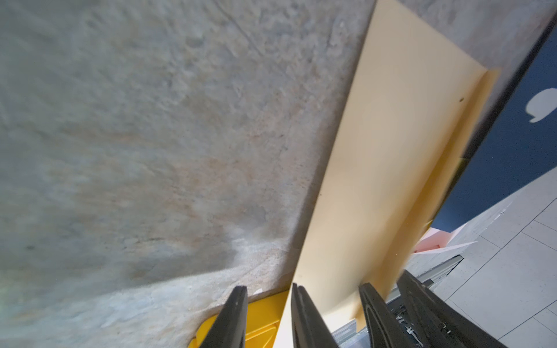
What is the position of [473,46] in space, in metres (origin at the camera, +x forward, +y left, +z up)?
(0.094, -0.098, 0.062)

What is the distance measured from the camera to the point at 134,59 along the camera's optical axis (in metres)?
0.04

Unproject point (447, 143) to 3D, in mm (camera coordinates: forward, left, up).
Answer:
(134, -123, 25)

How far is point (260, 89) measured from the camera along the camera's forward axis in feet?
0.20

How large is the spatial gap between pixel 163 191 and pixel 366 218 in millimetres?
123

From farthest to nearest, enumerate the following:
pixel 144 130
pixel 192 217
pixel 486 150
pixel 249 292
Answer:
pixel 486 150 → pixel 249 292 → pixel 192 217 → pixel 144 130

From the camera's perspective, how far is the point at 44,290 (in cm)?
6.0

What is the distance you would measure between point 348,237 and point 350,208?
28 millimetres

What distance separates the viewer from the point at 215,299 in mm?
105

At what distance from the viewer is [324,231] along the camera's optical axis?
0.12m

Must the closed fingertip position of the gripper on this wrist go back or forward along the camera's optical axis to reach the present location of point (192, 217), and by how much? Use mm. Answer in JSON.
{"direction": "back", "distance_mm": 24}

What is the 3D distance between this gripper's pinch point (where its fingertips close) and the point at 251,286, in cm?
2.5

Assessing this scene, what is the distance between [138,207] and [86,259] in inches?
0.91

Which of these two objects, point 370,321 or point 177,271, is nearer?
point 177,271

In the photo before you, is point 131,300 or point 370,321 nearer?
point 131,300

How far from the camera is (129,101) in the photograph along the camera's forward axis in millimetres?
47

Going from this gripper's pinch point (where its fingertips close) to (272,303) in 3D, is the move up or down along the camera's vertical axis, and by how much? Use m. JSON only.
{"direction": "down", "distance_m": 0.026}

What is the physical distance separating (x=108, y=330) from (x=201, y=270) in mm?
43

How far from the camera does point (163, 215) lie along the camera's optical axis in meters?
0.07

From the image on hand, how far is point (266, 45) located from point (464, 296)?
884mm

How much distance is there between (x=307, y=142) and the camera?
78 millimetres

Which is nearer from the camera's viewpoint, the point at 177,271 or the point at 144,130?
the point at 144,130

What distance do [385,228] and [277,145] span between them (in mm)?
137

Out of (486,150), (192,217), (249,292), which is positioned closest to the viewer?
(192,217)

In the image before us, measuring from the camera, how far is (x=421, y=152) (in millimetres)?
120

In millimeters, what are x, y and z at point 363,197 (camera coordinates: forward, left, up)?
(117, -56, -8)

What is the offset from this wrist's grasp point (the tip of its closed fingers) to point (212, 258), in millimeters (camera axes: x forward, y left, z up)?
(-7, 26, 19)
